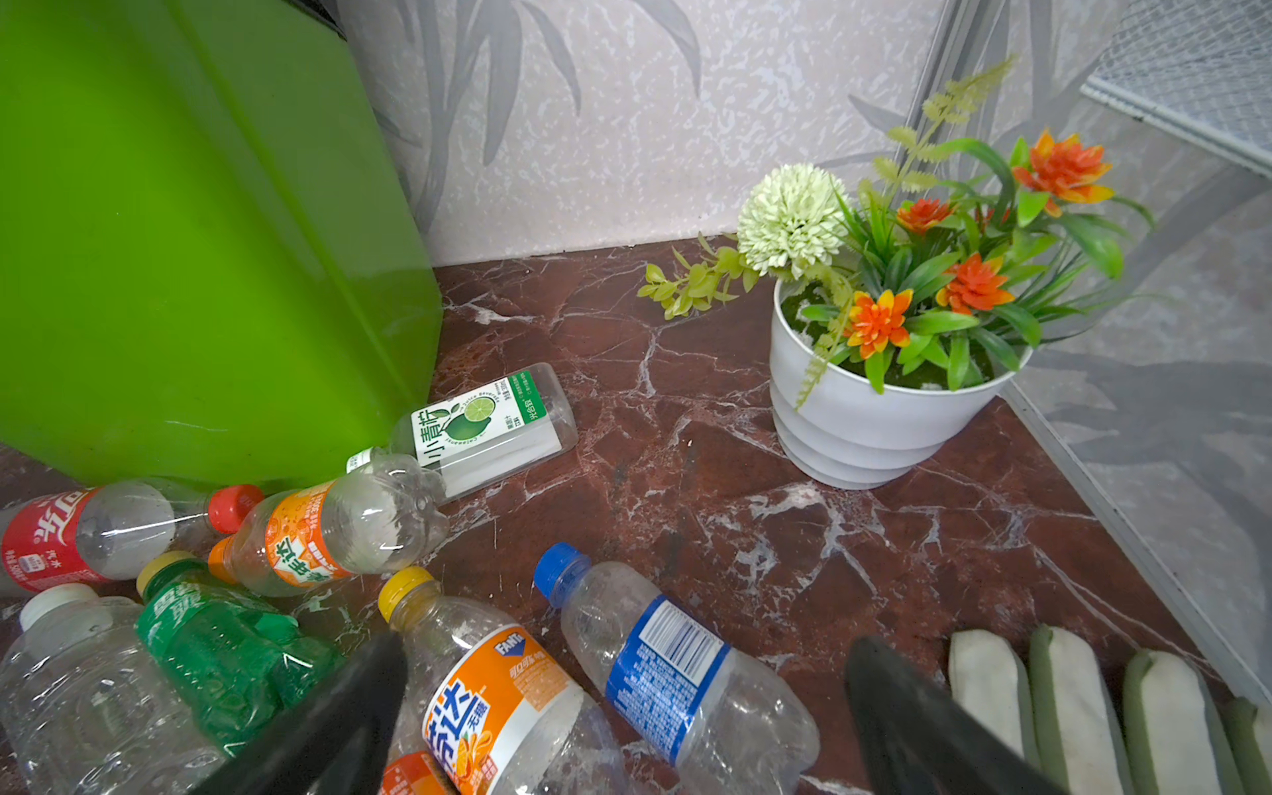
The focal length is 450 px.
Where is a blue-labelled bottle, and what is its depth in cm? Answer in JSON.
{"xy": [661, 661], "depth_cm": 20.6}
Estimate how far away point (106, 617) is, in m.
0.24
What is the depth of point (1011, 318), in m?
0.20
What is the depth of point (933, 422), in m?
0.23
